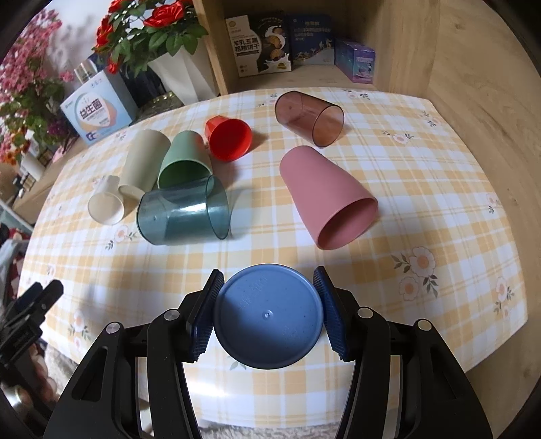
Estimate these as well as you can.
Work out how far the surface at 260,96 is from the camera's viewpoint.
0.408 meters

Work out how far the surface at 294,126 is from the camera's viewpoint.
0.294 meters

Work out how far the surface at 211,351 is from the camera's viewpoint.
0.175 meters

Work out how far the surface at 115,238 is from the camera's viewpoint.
0.263 meters

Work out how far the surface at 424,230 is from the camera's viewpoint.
0.206 meters

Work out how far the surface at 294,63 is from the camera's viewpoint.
0.564 meters

